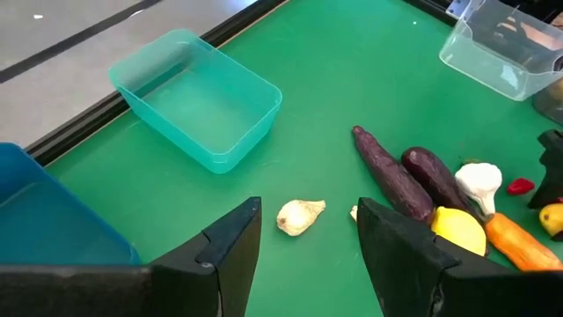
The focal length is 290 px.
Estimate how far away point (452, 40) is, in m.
0.522
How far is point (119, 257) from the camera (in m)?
0.288
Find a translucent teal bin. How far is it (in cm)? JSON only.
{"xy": [200, 98], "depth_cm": 40.6}
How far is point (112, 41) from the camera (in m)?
1.459
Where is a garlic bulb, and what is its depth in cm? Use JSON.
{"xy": [300, 211], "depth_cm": 31.8}
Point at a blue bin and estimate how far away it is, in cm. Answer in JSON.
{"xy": [55, 233], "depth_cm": 29.0}
